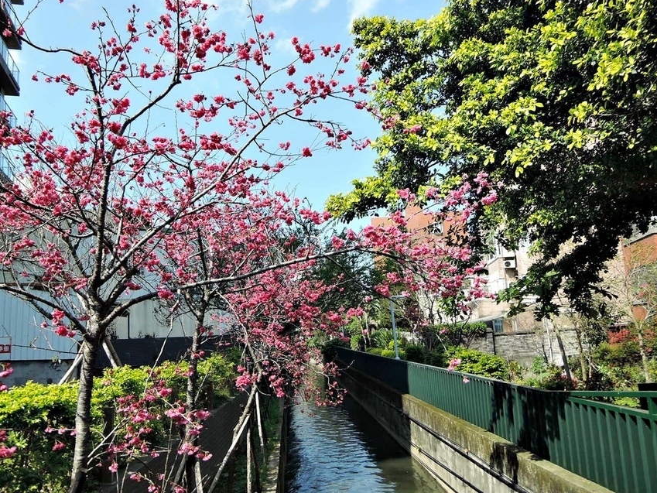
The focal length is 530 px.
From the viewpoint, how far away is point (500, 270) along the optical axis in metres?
41.1

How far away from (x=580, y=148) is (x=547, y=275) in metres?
2.74

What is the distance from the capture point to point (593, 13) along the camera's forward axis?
7760mm

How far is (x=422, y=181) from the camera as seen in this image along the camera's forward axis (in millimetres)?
11873

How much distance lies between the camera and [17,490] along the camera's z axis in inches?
157

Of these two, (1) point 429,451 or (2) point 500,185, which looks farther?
(1) point 429,451

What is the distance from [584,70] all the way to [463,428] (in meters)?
7.40

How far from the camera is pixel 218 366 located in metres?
13.4

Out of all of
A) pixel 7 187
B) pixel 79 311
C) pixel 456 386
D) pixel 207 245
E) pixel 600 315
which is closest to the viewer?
pixel 7 187

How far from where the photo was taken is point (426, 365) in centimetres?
1553

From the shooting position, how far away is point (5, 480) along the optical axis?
12.4 ft

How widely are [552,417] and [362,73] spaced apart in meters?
7.56

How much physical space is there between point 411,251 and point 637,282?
14.5m

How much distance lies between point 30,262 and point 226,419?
7.31 m

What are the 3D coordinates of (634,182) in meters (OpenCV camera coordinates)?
(4.85, -1.02, 8.49)

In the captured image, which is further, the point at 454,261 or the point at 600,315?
the point at 600,315

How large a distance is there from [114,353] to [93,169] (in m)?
3.36

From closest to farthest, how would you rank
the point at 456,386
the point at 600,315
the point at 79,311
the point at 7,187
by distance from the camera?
the point at 7,187, the point at 79,311, the point at 456,386, the point at 600,315

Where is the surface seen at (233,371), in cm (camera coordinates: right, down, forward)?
(-272, 355, 1502)

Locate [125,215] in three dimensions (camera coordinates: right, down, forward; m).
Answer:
(-2.14, -0.33, 5.56)

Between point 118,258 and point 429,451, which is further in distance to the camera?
point 429,451

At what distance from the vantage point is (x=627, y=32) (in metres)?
6.98

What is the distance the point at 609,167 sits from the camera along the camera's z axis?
8.38 m
